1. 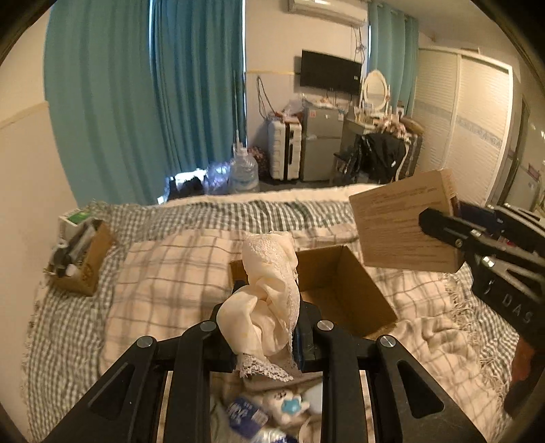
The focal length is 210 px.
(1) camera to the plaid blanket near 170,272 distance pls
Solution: Around 14.8 in
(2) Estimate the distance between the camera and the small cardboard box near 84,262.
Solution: Around 15.0 in
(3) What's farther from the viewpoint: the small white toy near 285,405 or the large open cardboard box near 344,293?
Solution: The large open cardboard box
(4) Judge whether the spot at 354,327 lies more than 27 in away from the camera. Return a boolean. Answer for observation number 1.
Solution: False
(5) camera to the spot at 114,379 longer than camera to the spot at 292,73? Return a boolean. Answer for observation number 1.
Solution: False
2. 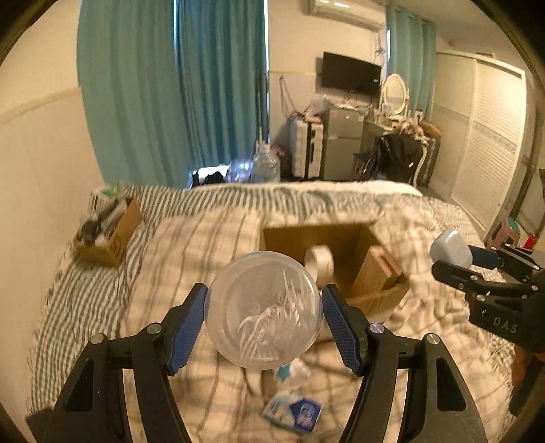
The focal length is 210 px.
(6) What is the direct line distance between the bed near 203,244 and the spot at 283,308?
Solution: Around 13.7 in
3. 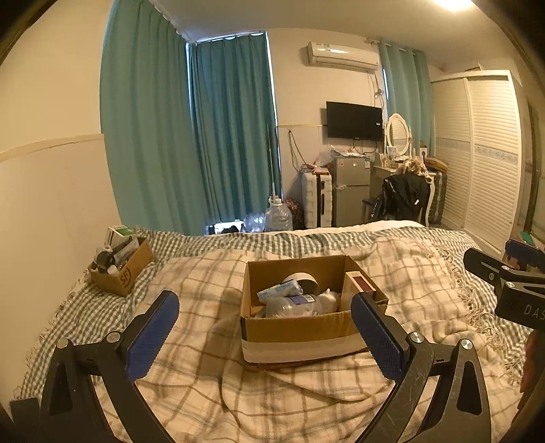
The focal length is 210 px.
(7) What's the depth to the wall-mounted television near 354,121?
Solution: Around 80.3 in
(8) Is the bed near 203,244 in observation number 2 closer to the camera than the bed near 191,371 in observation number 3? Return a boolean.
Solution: False
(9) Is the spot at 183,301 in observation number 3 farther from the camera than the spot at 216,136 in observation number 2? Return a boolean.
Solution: False
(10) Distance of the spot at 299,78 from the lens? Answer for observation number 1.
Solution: Around 70.1 in
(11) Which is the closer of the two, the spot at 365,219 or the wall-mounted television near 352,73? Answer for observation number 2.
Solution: The spot at 365,219
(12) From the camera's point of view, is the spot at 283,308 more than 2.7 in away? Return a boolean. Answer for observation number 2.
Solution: True
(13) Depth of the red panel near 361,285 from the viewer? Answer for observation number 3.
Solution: Around 12.2 in
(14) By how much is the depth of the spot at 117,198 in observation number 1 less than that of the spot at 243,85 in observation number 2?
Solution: 31.8 in
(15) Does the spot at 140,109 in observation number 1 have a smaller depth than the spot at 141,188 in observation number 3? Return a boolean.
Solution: False
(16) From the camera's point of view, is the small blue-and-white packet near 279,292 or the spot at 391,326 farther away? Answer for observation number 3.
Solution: The small blue-and-white packet near 279,292
